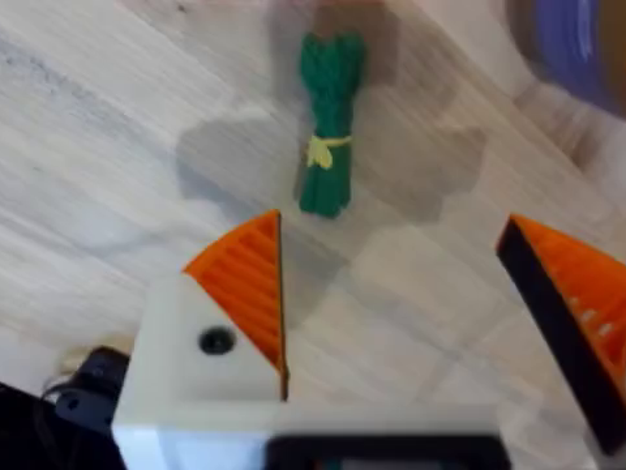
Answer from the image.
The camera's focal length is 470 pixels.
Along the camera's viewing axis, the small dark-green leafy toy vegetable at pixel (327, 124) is 26 cm out.
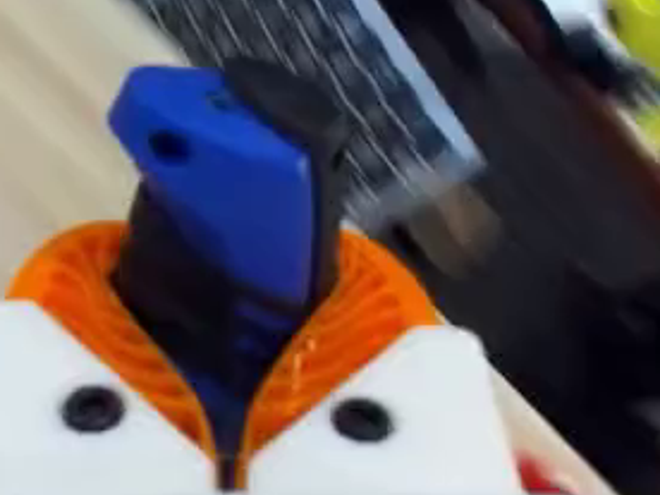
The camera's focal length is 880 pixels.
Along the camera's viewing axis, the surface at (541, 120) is 316 cm out.
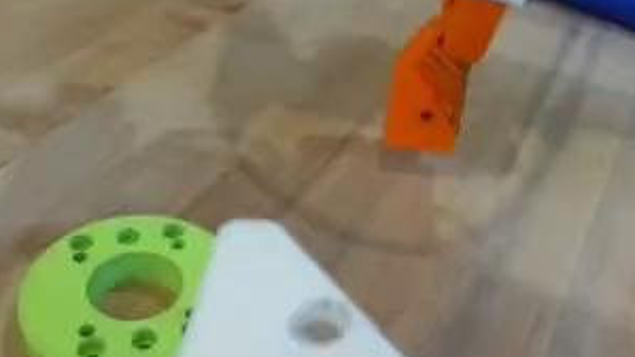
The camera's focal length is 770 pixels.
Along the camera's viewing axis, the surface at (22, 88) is 47 cm out.
